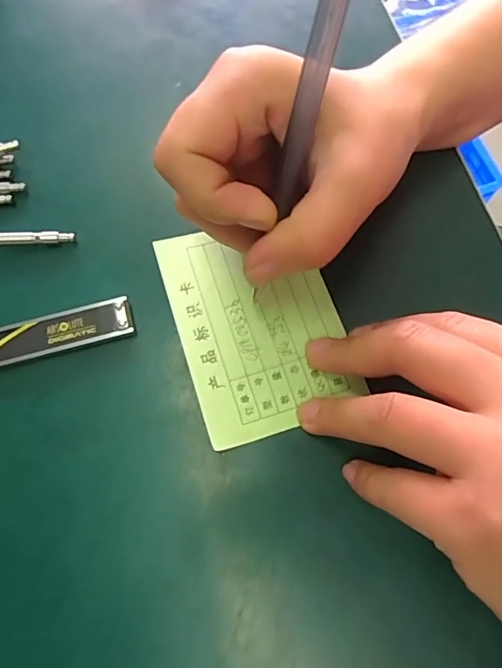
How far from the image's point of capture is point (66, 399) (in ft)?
0.665

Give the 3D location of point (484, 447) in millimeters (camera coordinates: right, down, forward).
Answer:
(63, 31, 131)

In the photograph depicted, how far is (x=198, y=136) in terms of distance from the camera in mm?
157

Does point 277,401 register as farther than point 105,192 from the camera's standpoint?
No

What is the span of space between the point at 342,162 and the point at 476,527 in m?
0.118

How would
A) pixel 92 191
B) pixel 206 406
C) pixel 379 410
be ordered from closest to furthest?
pixel 379 410 < pixel 206 406 < pixel 92 191

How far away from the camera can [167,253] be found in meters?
0.216

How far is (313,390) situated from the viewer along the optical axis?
0.197 metres

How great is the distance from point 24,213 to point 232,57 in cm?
12.4

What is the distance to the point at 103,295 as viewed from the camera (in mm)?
211

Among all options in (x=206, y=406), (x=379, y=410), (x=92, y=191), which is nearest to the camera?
(x=379, y=410)

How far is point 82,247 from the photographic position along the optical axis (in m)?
0.222

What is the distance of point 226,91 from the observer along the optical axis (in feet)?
0.512

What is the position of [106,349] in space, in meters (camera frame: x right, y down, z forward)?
(-0.060, 0.006, 0.204)

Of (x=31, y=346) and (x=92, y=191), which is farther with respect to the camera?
(x=92, y=191)

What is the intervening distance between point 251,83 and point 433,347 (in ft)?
0.336

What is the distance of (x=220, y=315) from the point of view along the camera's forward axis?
0.684ft

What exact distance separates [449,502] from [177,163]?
0.130m

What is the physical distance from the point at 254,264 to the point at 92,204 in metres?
0.104

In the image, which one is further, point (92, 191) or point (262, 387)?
point (92, 191)

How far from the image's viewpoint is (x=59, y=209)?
0.231 metres

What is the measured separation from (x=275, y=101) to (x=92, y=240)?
0.107 metres

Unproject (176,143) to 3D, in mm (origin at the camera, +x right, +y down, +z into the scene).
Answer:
(-24, -60, 156)
